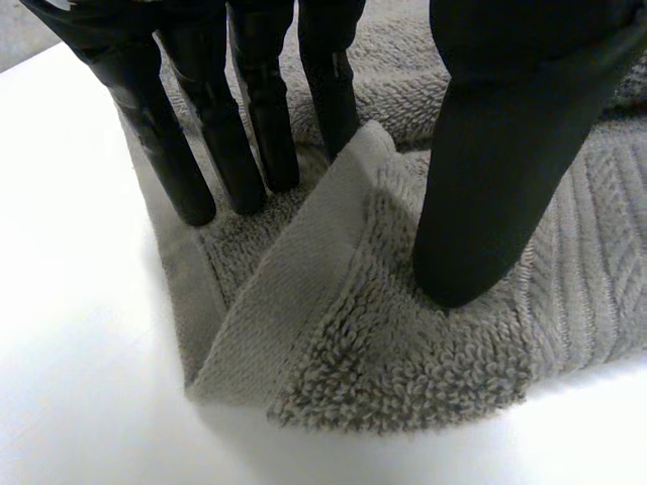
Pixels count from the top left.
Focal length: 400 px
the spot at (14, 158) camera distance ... 368 millimeters
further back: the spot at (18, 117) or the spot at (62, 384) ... the spot at (18, 117)
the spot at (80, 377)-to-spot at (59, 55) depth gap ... 253 millimeters
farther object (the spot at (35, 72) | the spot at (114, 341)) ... the spot at (35, 72)
